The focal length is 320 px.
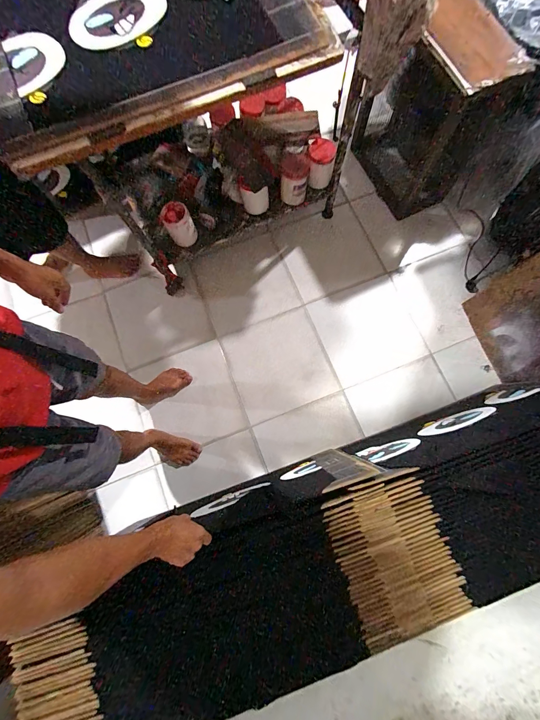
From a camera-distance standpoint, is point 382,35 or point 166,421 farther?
point 166,421

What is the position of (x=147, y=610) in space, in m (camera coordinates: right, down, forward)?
(-0.261, 0.533, 0.674)

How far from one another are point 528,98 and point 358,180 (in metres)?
0.659

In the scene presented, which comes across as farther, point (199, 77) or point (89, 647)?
point (199, 77)

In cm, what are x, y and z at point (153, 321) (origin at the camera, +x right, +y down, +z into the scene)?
(-52.5, -17.4, 142.6)

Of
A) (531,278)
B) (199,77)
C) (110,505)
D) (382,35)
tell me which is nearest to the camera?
(199,77)

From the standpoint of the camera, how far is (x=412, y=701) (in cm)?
48.1

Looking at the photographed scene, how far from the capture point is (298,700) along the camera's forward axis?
564mm

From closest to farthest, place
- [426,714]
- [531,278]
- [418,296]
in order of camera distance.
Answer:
[426,714], [531,278], [418,296]

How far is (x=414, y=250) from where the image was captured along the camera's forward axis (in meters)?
1.471

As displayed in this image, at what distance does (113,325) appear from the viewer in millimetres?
1397

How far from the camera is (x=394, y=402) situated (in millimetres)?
1277

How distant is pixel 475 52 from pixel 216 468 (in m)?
1.598

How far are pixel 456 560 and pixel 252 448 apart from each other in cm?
77.5

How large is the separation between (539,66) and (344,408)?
4.357 feet

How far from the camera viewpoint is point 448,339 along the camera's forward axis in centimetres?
134.8

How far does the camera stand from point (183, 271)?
133.9 centimetres

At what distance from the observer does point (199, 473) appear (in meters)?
1.232

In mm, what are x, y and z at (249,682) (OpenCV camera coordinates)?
(-39, 618, 608)

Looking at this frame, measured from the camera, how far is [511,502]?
64.0 cm

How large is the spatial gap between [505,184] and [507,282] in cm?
58.4

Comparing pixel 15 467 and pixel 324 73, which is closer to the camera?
pixel 15 467

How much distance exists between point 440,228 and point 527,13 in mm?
717
